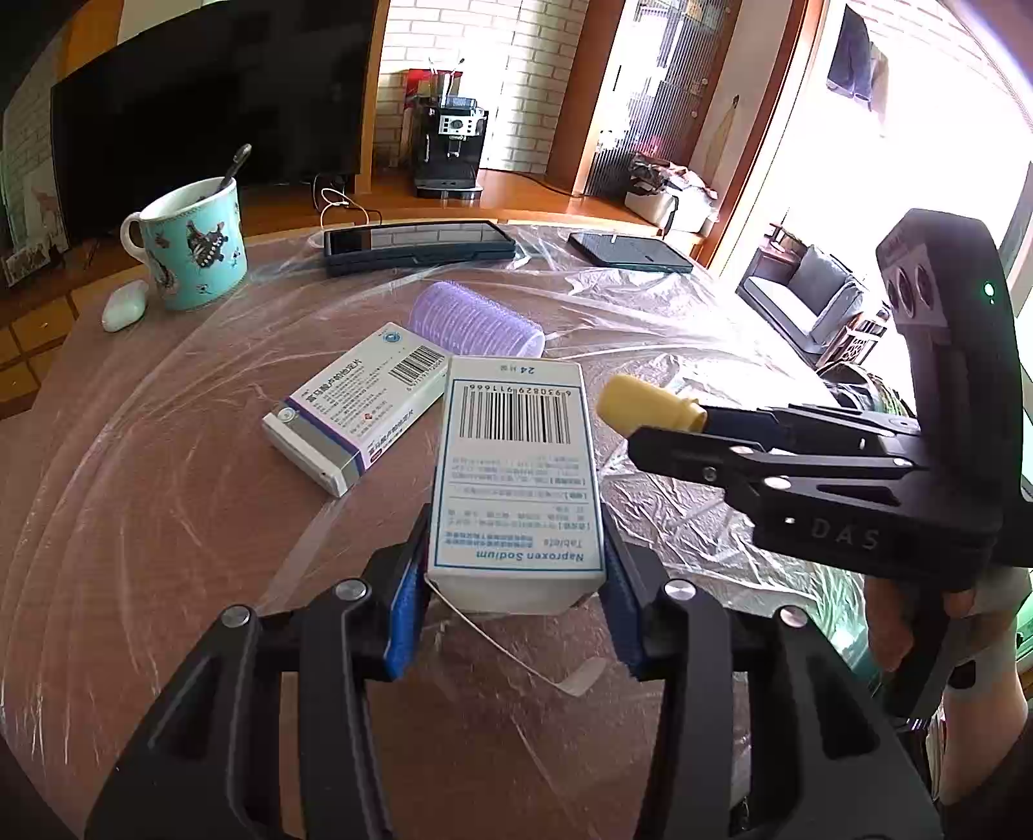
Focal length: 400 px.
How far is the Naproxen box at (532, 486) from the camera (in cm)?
10.8
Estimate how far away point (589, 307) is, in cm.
29.1
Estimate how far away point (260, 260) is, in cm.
26.3
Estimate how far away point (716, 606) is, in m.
0.069
